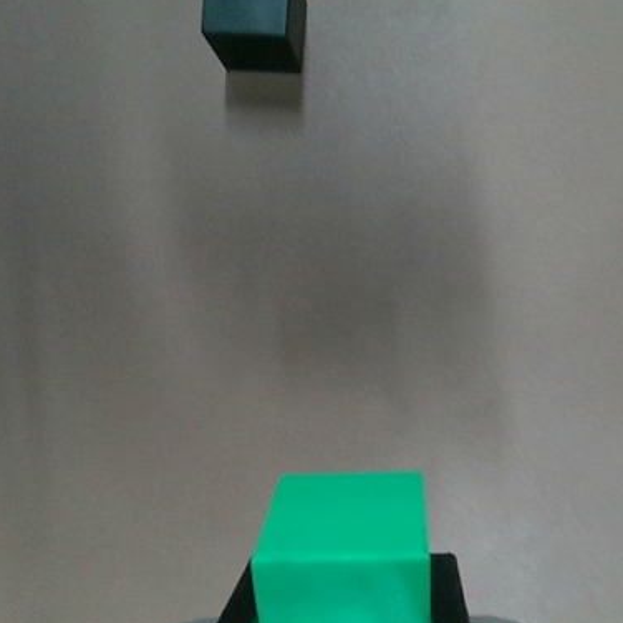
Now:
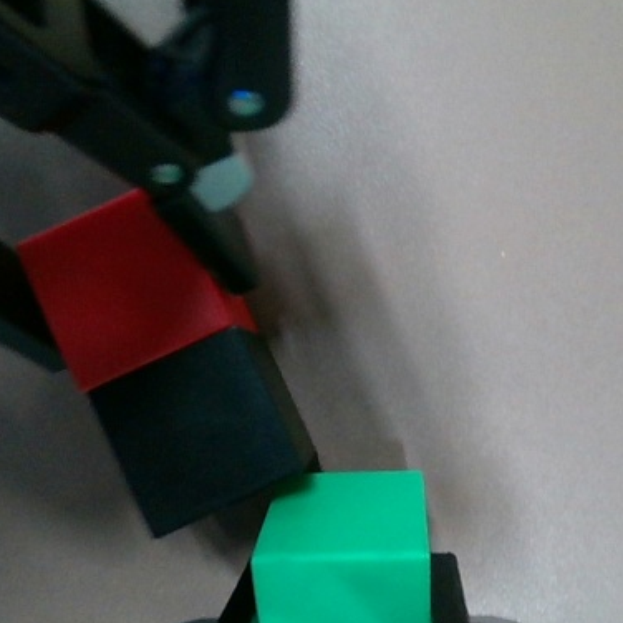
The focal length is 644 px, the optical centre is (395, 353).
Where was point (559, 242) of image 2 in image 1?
out of view
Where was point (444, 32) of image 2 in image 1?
out of view
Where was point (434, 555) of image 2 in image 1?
on the gripper
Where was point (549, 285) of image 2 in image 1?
[457, 4]
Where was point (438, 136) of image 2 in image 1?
out of view
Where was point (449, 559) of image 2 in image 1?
on the gripper
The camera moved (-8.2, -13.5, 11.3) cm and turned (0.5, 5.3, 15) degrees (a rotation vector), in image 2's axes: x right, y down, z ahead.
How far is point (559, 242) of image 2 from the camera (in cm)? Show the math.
In image 1: out of view, so can't triangulate
Depth ≈ 17.5 cm
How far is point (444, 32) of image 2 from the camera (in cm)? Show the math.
In image 1: out of view, so can't triangulate
Depth ≈ 17.6 cm
